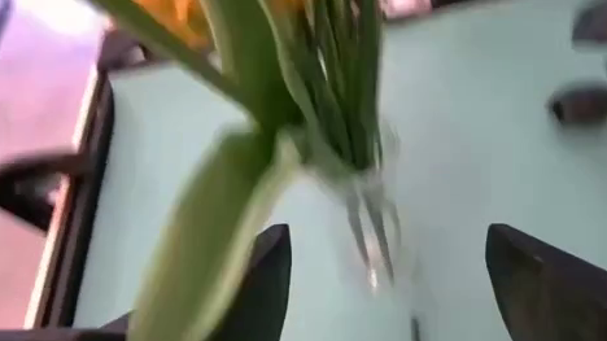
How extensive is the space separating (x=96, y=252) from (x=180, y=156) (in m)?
0.10

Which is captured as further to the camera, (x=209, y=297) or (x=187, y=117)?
(x=187, y=117)

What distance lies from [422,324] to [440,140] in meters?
0.14

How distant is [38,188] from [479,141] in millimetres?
376

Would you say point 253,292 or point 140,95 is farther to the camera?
point 140,95

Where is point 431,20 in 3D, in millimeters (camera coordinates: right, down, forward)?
(124, -146, 396)

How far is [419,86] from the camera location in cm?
36.3

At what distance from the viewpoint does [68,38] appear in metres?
1.96

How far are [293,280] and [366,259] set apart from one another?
54 mm

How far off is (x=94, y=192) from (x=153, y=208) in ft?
0.19

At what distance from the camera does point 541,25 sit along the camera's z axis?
1.186 ft

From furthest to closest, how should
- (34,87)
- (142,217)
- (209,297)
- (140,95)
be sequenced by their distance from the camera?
1. (34,87)
2. (140,95)
3. (142,217)
4. (209,297)

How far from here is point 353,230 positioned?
309mm

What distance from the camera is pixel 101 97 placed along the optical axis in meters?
0.43

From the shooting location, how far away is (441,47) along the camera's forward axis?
378 millimetres

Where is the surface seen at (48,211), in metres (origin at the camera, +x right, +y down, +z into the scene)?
(-0.230, 0.038, 0.408)

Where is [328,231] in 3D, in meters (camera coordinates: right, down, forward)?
(0.020, 0.046, 0.317)

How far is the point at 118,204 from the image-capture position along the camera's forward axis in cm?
37.4

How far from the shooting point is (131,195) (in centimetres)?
37.6

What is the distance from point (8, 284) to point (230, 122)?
1.35 metres

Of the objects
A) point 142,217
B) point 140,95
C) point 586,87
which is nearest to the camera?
point 586,87

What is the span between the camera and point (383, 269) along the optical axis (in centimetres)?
29.2

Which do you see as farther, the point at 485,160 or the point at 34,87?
the point at 34,87
